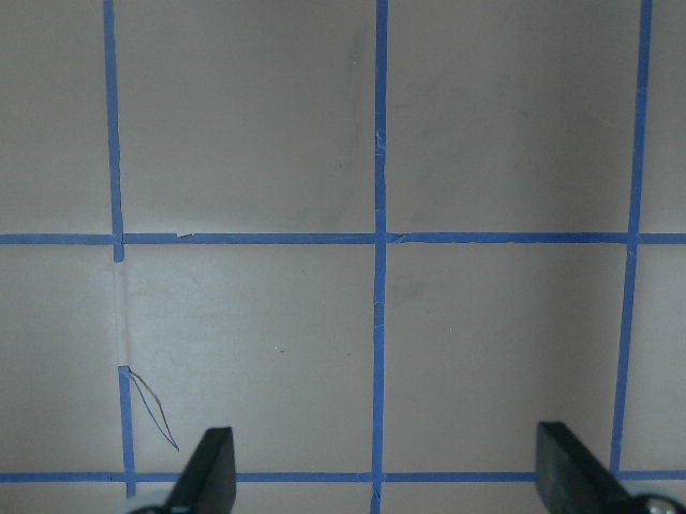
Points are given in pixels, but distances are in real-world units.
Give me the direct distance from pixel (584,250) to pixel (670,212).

87 mm

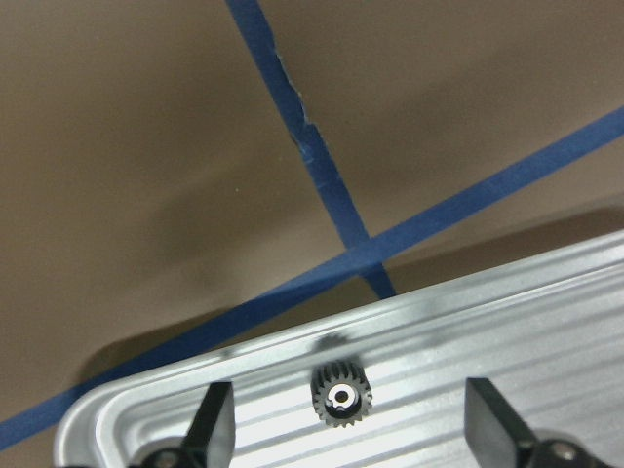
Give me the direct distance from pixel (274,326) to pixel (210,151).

70 mm

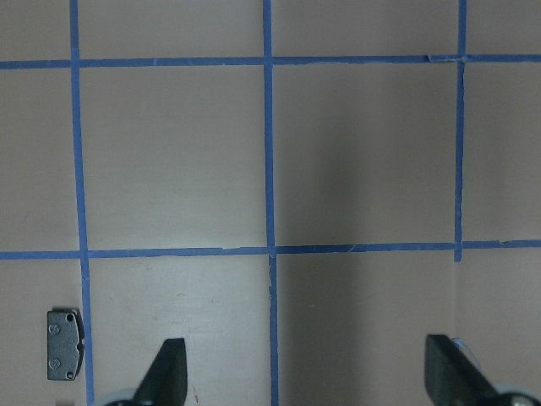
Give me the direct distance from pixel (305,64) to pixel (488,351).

446 mm

